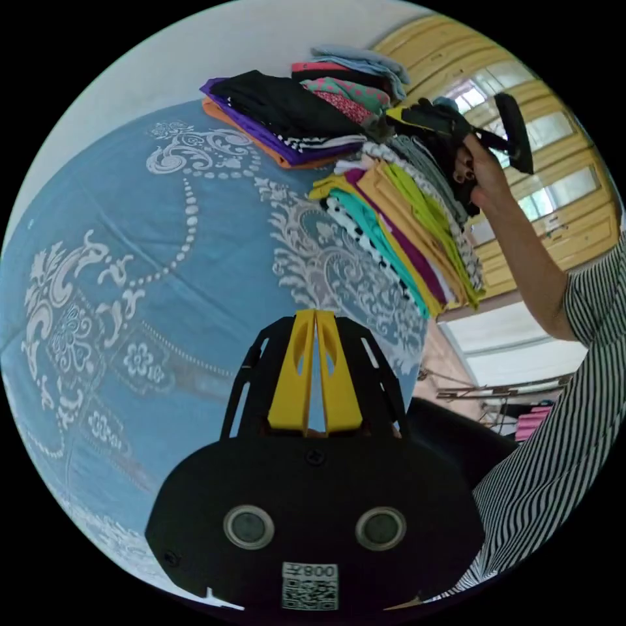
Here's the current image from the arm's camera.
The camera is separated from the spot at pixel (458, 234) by 346 mm.
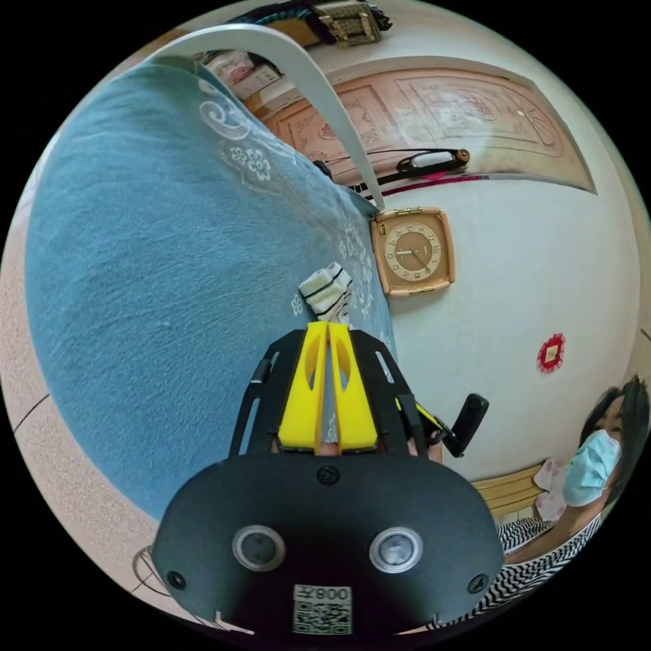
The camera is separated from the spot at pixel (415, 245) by 913 mm.
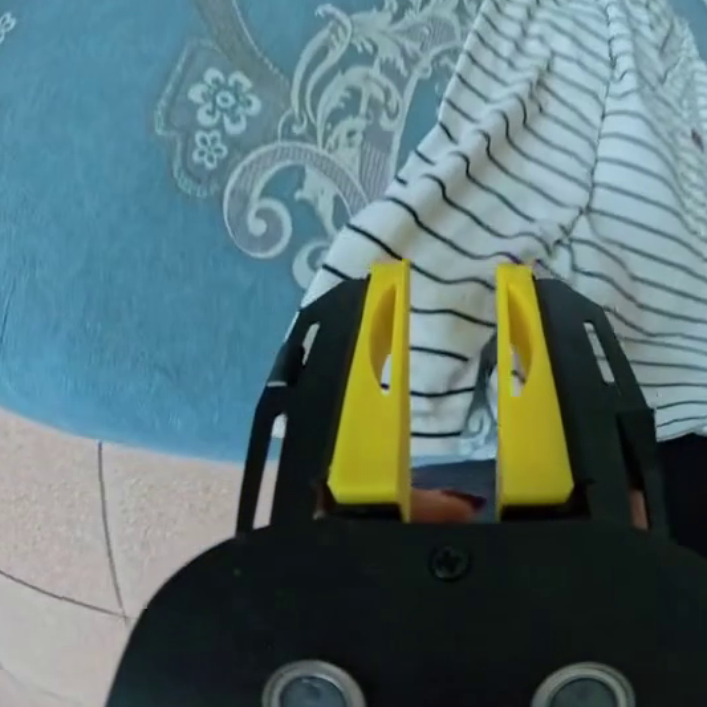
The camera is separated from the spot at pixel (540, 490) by 62 mm.
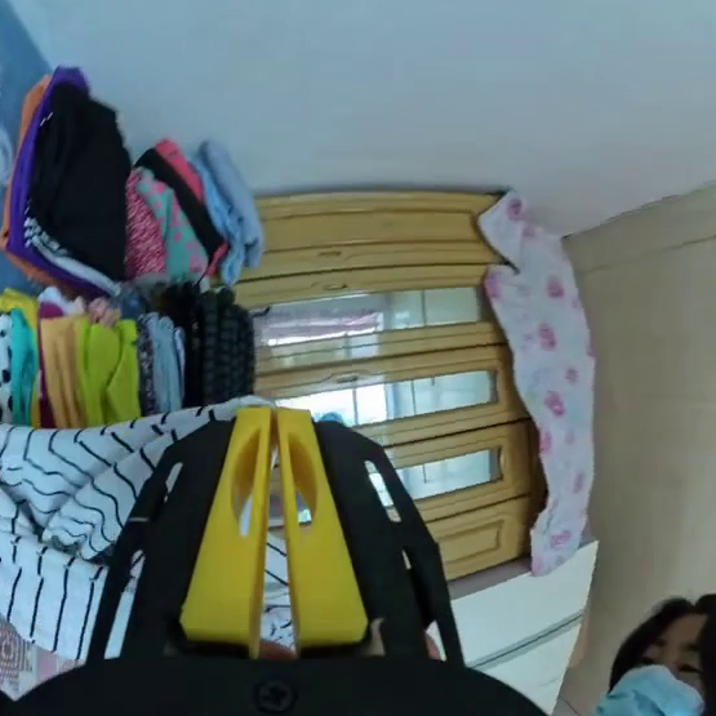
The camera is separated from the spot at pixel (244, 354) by 1004 mm.
